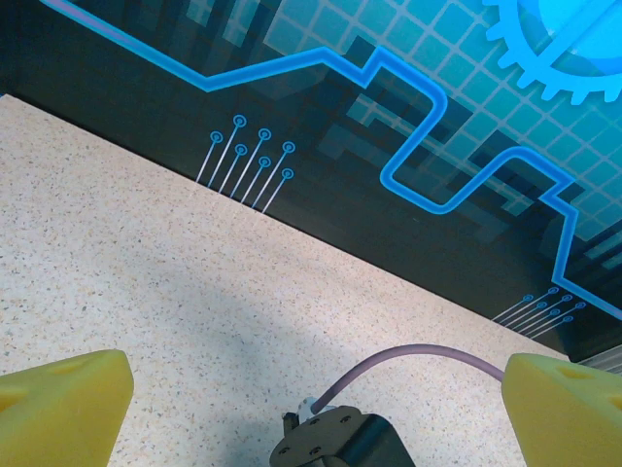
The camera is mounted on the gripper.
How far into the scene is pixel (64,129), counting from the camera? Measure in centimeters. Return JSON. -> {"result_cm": 50.2}
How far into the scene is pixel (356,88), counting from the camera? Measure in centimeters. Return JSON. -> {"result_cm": 46.1}
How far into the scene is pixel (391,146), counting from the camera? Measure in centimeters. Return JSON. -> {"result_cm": 50.9}
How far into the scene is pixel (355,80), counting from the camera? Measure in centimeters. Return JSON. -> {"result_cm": 45.5}
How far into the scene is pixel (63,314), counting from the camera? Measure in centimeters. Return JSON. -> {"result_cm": 36.4}
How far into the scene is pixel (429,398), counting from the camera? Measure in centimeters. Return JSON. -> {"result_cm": 53.5}
